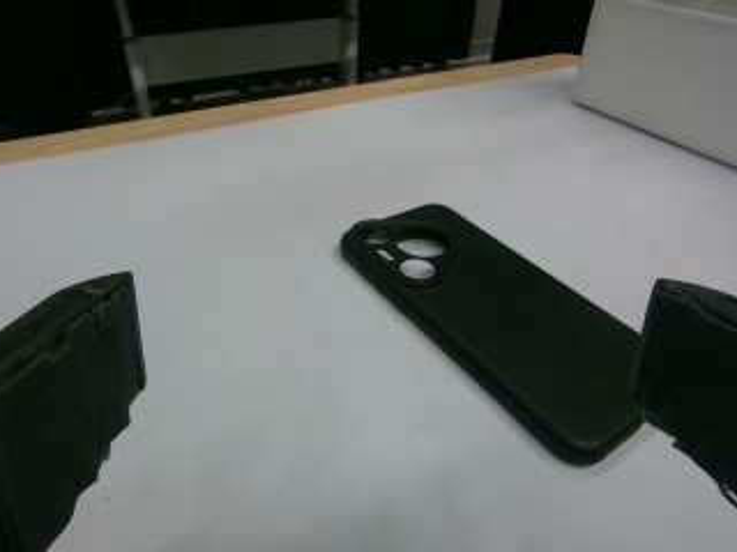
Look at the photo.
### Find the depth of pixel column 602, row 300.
Roughly 0.261 m from the viewpoint.

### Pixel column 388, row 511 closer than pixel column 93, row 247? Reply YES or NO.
YES

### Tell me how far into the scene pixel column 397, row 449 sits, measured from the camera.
I'd say 0.185 m.

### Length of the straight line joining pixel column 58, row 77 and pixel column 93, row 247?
Best guess: 1.495 m.

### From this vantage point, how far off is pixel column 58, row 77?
Estimated at 1.419 m.

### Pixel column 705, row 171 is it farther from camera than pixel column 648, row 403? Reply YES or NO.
YES

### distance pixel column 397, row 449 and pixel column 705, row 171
About 0.345 m apart.

